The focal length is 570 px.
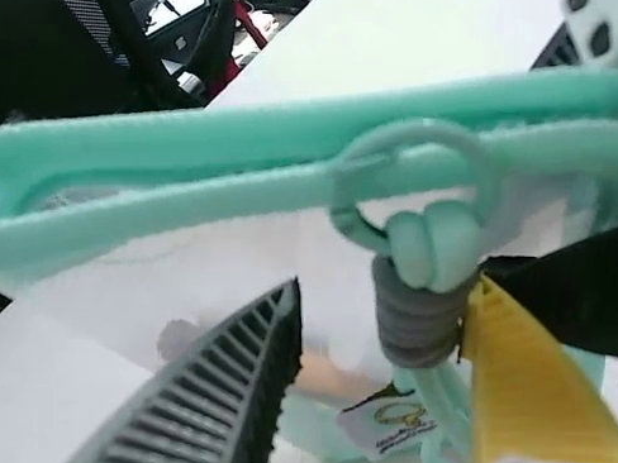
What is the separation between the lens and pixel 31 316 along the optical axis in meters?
0.396

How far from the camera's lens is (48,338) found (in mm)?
377

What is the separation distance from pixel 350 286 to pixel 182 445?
0.220 metres

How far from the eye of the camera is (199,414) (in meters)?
0.089

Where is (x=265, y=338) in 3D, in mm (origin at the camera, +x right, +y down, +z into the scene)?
(-8, 20, 109)

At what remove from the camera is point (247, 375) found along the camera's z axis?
99mm

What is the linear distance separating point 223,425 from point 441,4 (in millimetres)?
367

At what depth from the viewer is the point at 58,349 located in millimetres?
368

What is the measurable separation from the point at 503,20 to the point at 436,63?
5.0 cm

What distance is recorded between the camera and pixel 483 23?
35.9 centimetres

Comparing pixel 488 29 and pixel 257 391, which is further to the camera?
pixel 488 29

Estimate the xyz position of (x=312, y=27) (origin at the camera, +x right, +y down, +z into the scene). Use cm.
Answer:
(0.2, -15.9, 43.9)

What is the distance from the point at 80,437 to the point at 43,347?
0.077m

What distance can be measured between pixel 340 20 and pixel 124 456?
39.8 cm

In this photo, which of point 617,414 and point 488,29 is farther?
point 488,29

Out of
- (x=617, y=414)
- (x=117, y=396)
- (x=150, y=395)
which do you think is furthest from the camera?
(x=117, y=396)

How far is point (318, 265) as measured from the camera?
1.035ft

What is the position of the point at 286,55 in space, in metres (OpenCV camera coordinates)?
(-0.017, -0.135, 0.432)

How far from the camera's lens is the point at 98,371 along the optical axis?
1.130 ft

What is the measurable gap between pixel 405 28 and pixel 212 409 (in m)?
0.354

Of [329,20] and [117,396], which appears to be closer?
[117,396]

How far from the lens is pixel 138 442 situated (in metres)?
0.083

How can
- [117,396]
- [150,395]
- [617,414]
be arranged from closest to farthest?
[150,395] → [617,414] → [117,396]
